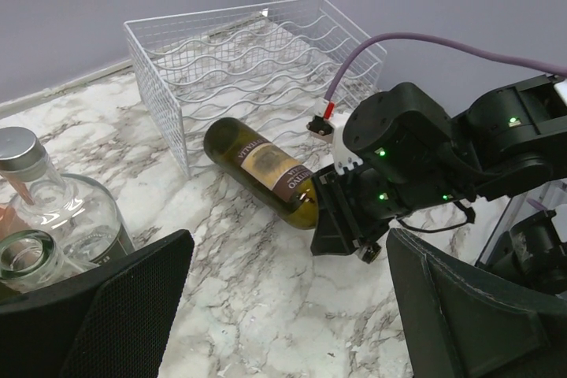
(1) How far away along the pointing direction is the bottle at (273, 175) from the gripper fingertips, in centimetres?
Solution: Close to 21.5 cm.
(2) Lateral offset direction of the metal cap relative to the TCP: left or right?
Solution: Left, I think.
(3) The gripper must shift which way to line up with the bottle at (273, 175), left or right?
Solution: Left, I think.
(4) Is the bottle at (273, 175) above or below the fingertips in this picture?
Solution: The bottle at (273, 175) appears above the fingertips in the picture.
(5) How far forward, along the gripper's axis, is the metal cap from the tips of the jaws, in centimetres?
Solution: About 9.9 cm along the axis.
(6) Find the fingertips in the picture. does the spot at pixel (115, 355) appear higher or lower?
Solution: The spot at pixel (115, 355) is lower in the picture.
